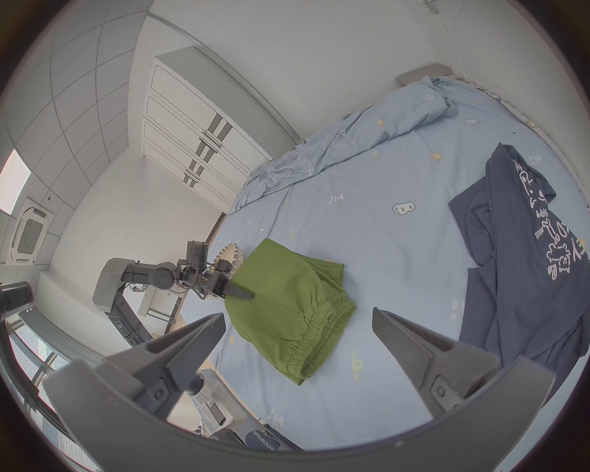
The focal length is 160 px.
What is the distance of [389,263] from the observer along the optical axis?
29.5 cm

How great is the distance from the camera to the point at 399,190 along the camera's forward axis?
0.36 m

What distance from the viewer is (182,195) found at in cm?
271.7

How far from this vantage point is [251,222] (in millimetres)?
921

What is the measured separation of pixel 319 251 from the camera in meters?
0.45

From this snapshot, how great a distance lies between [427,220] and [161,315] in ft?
13.25

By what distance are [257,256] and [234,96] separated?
1.62 metres

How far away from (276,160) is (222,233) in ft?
2.41

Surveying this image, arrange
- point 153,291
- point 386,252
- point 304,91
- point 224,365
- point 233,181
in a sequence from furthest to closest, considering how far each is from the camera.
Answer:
point 153,291 > point 233,181 > point 304,91 > point 224,365 > point 386,252

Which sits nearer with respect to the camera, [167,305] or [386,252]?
[386,252]

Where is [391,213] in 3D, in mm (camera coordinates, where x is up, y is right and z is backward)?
(56, 238, -350)

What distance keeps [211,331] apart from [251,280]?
299 millimetres

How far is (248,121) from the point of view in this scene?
123.7 cm

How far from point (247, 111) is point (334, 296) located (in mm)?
1690

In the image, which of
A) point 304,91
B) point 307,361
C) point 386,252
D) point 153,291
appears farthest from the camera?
point 153,291

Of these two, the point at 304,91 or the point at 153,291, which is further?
the point at 153,291

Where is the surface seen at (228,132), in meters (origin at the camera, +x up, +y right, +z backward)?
(0.949, -0.606, -1.241)

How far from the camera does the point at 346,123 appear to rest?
0.64m

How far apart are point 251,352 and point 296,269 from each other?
0.30 meters

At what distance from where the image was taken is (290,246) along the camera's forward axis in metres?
0.54

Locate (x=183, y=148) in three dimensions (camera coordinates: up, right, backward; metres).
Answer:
(1.046, -1.316, -1.505)

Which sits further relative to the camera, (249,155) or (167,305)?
(167,305)

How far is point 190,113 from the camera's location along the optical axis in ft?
3.59
